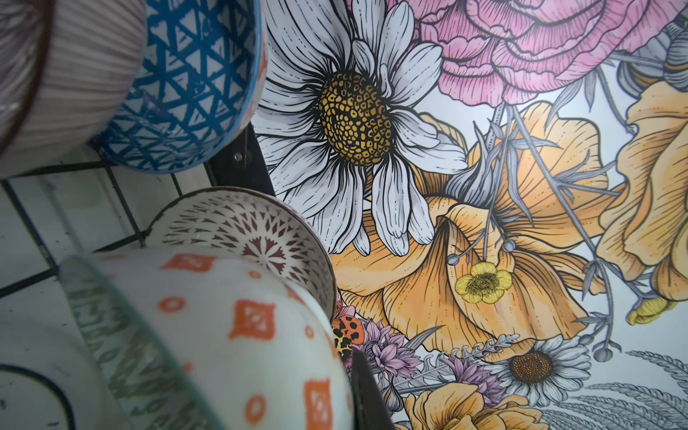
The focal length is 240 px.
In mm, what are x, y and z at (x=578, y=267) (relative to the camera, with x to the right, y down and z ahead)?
(289, 43, 288)

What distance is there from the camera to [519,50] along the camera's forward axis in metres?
0.24

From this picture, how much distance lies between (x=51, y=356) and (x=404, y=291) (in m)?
0.32

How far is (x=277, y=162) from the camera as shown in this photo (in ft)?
1.05

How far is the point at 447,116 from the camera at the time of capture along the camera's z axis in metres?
0.26

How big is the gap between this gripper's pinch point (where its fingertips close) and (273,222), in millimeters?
99

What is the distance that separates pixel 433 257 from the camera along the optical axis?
316 millimetres

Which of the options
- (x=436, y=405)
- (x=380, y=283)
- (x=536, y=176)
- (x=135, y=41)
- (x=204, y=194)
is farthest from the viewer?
(x=436, y=405)

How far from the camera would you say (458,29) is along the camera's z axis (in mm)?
240

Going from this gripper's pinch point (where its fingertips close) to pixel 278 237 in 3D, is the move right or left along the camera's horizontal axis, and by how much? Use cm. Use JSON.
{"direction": "left", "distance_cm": 4.1}

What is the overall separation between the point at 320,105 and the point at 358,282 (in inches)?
8.93

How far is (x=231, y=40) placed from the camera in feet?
0.45

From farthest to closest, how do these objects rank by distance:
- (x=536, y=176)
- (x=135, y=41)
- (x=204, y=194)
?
(x=536, y=176) > (x=204, y=194) > (x=135, y=41)

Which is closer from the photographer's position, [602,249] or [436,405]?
[602,249]

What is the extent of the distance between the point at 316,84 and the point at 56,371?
0.960ft

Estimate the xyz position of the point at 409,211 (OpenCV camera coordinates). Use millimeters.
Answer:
(91, -19, 304)

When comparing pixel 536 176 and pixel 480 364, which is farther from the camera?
pixel 480 364

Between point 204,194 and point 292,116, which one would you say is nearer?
point 204,194

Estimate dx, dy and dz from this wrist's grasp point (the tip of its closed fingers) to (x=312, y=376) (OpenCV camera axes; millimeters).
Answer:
(-5, -17, -36)

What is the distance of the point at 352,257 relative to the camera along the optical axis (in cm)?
34.0

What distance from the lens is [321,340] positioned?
0.07 metres

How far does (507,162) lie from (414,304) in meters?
0.20

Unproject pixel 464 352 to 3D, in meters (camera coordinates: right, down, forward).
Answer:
(0.187, 0.170, 0.351)

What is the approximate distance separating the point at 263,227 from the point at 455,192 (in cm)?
22.8

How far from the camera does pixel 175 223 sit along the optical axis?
137 mm

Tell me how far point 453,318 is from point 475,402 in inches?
5.94

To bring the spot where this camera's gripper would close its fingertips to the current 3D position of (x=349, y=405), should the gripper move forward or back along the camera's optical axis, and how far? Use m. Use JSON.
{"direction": "back", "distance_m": 0.028}
